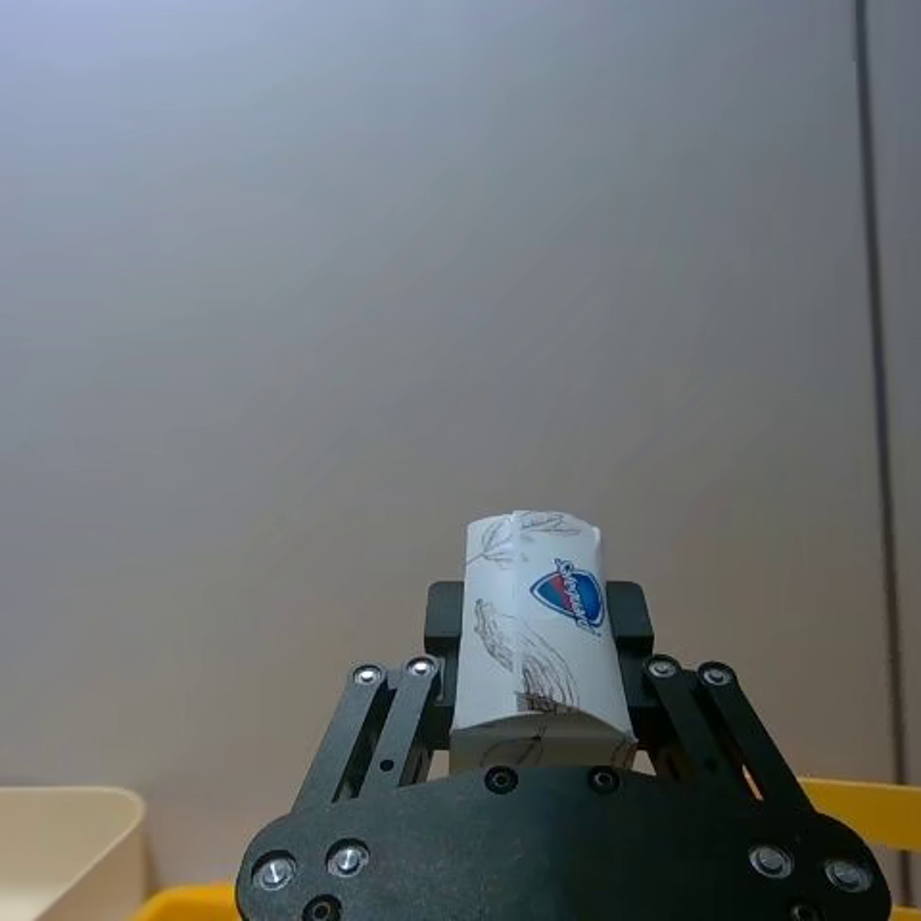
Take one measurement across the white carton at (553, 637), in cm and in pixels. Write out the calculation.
True size: about 3.1 cm
Endpoints: (461, 641), (612, 636)
Size in pixels = sqrt((612 - 461)^2 + (641 - 636)^2) = 151 px
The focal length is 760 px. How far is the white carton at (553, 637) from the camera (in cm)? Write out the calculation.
Distance = focal length * true size / size in pixels = 760 * 3.1 / 151 = 15.6 cm
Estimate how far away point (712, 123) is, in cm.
39.4
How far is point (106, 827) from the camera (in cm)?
49.1
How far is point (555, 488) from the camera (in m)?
0.426
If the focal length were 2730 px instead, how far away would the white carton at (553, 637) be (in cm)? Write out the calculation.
Distance = focal length * true size / size in pixels = 2730 * 3.1 / 151 = 56.0 cm
